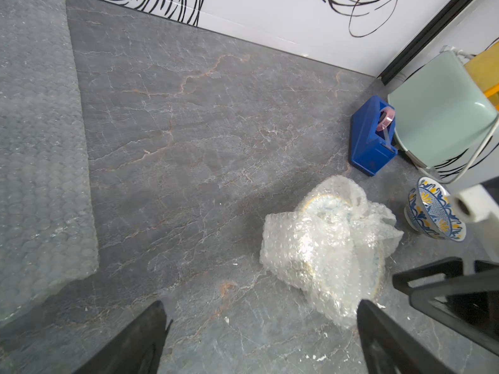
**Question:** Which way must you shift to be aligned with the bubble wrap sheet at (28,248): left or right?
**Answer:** Left.

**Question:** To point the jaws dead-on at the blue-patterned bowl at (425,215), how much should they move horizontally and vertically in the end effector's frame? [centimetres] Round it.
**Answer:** 28 centimetres right, then 12 centimetres down.

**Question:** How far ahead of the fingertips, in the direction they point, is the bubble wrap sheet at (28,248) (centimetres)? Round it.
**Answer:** 7 centimetres.

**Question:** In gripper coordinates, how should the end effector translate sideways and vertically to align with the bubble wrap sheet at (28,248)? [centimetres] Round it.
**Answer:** 19 centimetres left, then 4 centimetres down.

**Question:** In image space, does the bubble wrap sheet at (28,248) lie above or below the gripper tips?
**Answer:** Above.

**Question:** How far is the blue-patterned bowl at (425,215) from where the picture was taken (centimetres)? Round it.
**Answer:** 36 centimetres.

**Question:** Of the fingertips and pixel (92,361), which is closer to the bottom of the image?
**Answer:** Pixel (92,361).

